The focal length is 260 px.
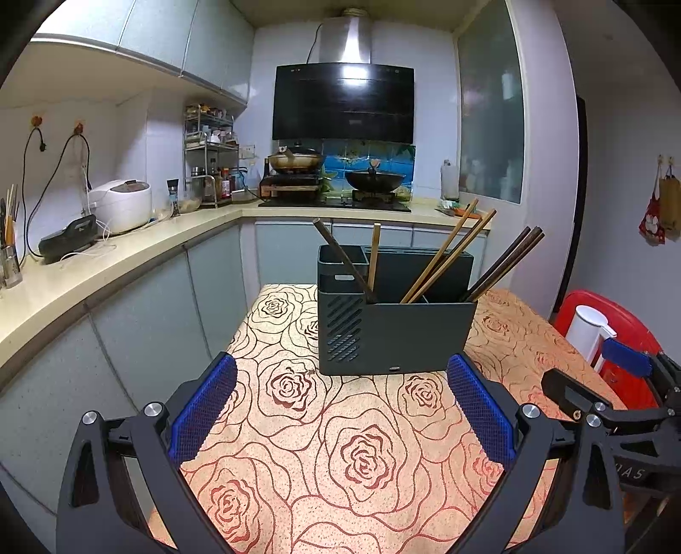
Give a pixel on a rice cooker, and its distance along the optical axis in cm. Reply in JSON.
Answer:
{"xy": [121, 205], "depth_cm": 68.7}

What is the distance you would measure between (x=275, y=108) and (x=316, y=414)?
1.630m

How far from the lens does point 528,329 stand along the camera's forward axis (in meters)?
0.445

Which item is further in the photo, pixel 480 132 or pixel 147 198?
pixel 480 132

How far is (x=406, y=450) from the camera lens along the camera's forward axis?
0.771 feet

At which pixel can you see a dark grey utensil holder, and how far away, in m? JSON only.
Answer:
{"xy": [395, 328], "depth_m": 0.319}

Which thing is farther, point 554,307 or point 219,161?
point 219,161

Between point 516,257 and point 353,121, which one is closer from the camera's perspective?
point 516,257

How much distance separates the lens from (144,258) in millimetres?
542

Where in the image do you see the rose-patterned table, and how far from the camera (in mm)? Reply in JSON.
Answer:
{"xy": [323, 448], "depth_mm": 240}

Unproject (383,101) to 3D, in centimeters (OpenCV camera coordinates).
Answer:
(25.9, -107.0, 127.0)

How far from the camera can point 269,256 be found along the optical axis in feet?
4.031

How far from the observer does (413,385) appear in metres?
0.330

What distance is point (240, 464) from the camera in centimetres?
20.8

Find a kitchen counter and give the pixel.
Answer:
(106, 273)

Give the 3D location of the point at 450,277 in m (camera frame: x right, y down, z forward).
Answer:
(0.152, -0.007, 0.340)

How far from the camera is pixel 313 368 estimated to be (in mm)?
362

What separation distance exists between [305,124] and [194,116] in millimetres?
656

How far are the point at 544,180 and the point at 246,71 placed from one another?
1.811m

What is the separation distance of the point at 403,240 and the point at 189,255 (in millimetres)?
887

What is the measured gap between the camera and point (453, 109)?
1.339 m
